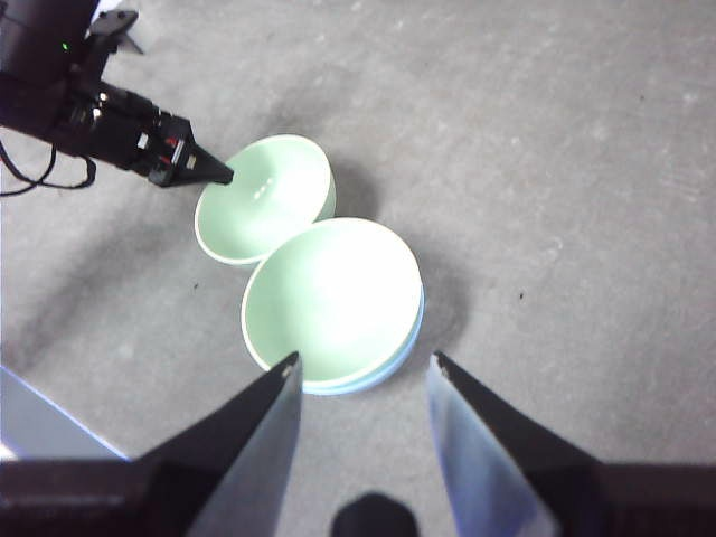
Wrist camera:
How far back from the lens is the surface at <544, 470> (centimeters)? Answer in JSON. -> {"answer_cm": 7.1}
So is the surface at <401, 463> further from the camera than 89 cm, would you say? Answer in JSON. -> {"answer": false}
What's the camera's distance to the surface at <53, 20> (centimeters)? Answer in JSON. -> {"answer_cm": 33.4}
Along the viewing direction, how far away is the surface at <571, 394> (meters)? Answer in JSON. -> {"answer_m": 0.358}
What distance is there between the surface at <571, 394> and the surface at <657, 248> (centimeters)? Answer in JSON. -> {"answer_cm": 13.8}
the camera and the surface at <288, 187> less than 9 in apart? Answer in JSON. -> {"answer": false}
